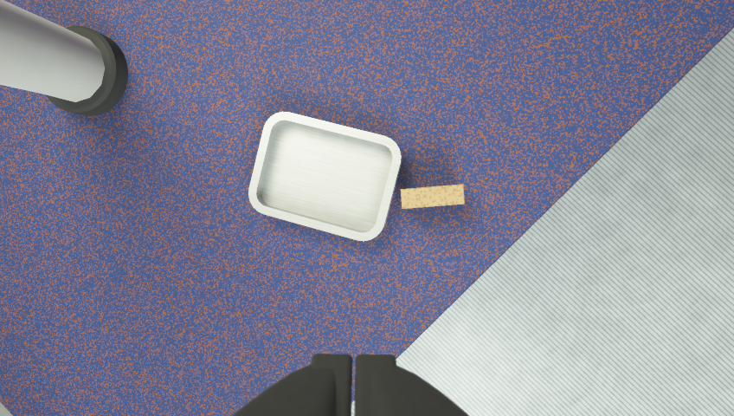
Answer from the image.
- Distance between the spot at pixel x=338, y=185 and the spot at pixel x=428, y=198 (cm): 9
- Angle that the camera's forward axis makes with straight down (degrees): 7
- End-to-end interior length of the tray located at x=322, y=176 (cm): 12
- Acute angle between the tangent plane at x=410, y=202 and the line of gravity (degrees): 90
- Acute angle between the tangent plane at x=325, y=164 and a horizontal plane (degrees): 0
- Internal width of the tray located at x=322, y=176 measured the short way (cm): 9
